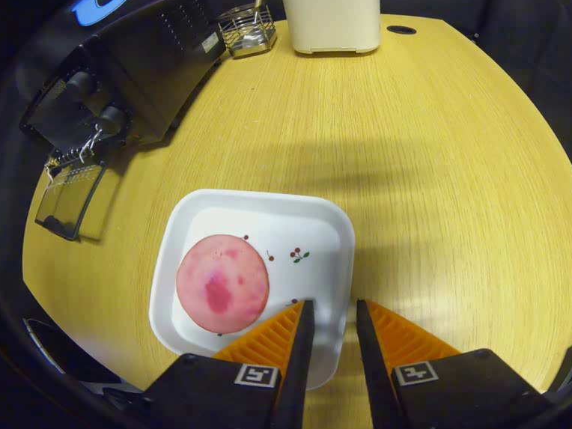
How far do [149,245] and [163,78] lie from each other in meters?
0.216

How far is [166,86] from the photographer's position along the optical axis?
0.768ft

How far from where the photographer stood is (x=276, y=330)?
117 millimetres

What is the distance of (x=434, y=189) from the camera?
17.0cm

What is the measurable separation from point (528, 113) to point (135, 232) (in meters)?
0.501

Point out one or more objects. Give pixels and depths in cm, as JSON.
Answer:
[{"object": "counter", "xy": [420, 150], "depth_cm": 18.7}]

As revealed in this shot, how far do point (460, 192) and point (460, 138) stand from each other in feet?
0.229

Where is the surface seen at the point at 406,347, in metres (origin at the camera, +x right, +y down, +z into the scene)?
(0.049, 0.068, 0.083)

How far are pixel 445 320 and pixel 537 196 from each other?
0.524 feet

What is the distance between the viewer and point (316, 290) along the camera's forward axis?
164mm

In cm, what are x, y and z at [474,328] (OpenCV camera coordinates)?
(12.8, 9.9, 11.9)

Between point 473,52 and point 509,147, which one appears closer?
point 509,147

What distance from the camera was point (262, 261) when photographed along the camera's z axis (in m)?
0.181

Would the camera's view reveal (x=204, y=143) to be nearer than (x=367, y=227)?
No

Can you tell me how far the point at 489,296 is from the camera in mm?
124

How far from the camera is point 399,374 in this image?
0.196ft

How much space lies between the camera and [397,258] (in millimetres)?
159

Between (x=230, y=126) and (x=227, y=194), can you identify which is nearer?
(x=227, y=194)
